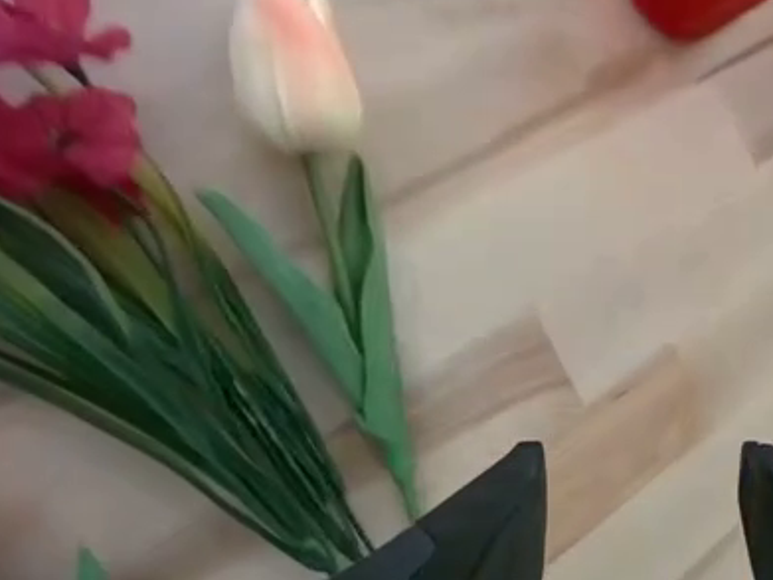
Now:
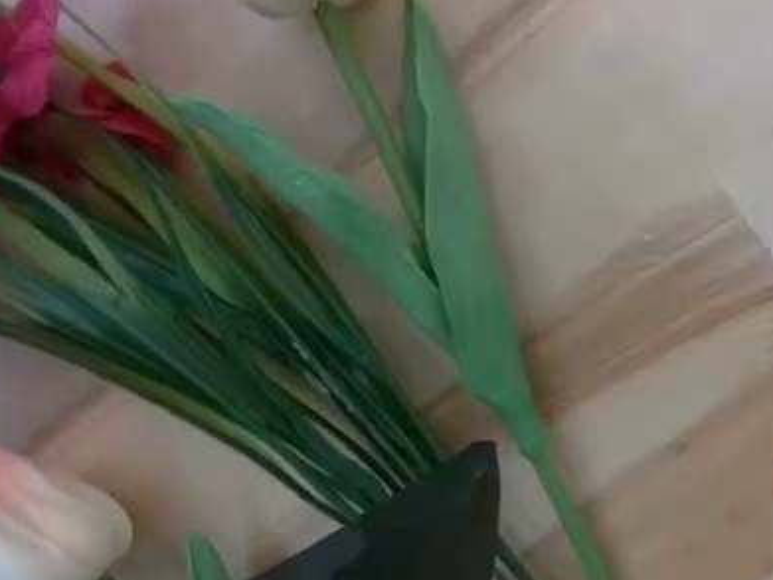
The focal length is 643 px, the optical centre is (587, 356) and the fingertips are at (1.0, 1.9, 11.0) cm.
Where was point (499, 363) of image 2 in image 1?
[390, 411]
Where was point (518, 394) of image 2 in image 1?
[400, 435]
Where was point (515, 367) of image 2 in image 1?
[400, 415]
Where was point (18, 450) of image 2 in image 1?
out of view
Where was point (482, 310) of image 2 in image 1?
[385, 373]
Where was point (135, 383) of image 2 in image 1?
[74, 404]
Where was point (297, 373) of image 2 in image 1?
[233, 407]
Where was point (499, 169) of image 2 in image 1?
[399, 280]
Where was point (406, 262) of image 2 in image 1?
[342, 333]
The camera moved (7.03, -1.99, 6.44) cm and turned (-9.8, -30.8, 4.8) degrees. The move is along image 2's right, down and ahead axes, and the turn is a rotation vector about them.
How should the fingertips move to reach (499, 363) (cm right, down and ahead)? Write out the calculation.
In image 1: (390, 411)
Lens distortion: small
With the camera's turn undone = (390, 411) rotated by (9.8, 30.8, -4.8) degrees = (746, 299)
Disparity in x = 746 - 499 = 247 px
Pixels from centre = 746 - 587 = 159 px
Depth = (focal length * move right - pixels from centre * move ahead) / disparity = (643 * 7.03 - 159 * 6.44) / 247 = (4520.29 - 1023.96) / 247 = 3496.33 / 247 = 14.2 cm
Right of the camera = (x - centre x) * depth / focal length = (499 - 587) * 14.2 / 643 = -1.9 cm
Down from the camera = (y - centre y) * depth / focal length = (363 - 356) * 14.2 / 643 = 0.2 cm
From the fingertips = (right, down, depth) - fingertips = (-1.9, 0.2, 14.2) - (1.0, 1.9, 11.0) = (-2.9, -1.7, 3.2) cm
Would closing now pinch that exact spot? no
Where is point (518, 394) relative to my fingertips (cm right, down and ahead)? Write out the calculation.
In image 1: (400, 435)
Lens distortion: small
With the camera's turn undone = (400, 435) rotated by (9.8, 30.8, -4.8) degrees = (757, 322)
Disparity in x = 757 - 518 = 239 px
Pixels from centre = 757 - 587 = 170 px
Depth = (focal length * move right - pixels from centre * move ahead) / disparity = (643 * 7.03 - 170 * 6.44) / 239 = (4520.29 - 1094.8) / 239 = 3425.49 / 239 = 14.3 cm
Right of the camera = (x - centre x) * depth / focal length = (518 - 587) * 14.3 / 643 = -1.5 cm
Down from the camera = (y - centre y) * depth / focal length = (394 - 356) * 14.3 / 643 = 0.8 cm
From the fingertips = (right, down, depth) - fingertips = (-1.5, 0.8, 14.3) - (1.0, 1.9, 11.0) = (-2.5, -1.1, 3.3) cm
Would closing now pinch that exact spot? no
